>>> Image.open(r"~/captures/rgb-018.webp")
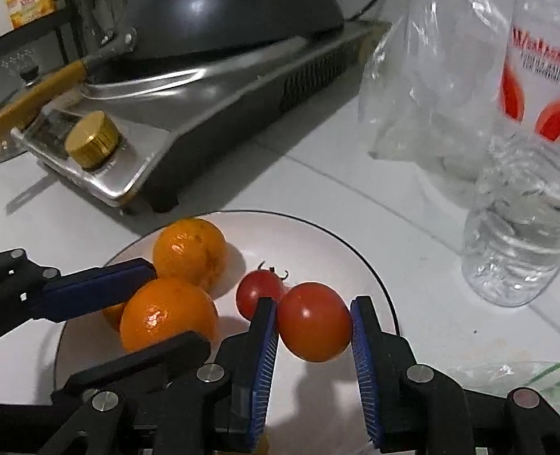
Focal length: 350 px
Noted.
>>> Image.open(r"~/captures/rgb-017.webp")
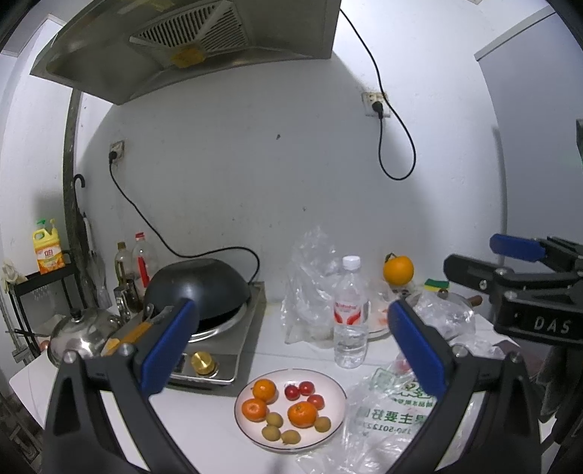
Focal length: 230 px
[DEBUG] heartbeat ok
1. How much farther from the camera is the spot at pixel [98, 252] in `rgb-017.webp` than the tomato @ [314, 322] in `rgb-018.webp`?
650 mm.
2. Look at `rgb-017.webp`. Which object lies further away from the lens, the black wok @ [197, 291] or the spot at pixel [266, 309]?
The spot at pixel [266, 309].
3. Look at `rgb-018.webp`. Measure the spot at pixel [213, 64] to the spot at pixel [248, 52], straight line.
35 mm.
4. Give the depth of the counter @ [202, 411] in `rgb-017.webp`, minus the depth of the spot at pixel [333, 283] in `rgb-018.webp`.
109 mm.
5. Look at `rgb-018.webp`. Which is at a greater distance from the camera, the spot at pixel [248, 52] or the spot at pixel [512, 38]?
The spot at pixel [248, 52].
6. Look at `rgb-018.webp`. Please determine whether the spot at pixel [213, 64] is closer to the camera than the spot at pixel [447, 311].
No.
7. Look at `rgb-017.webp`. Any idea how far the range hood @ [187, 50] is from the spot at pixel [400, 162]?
747 mm.
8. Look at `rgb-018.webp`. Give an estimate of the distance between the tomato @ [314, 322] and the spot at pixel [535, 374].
115 mm.
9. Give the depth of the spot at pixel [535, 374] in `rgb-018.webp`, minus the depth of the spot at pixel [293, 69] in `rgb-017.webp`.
-505 mm.
